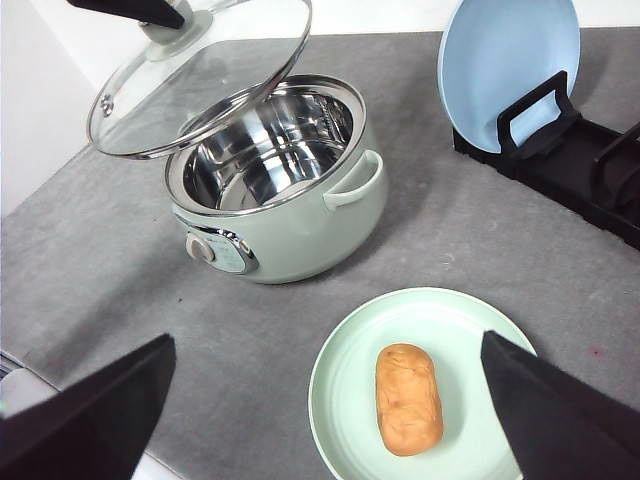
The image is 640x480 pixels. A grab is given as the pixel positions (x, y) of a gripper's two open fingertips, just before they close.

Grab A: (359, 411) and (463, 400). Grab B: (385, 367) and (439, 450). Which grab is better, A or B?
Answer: A

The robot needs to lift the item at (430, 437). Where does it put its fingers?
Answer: [[367, 405], [453, 395]]

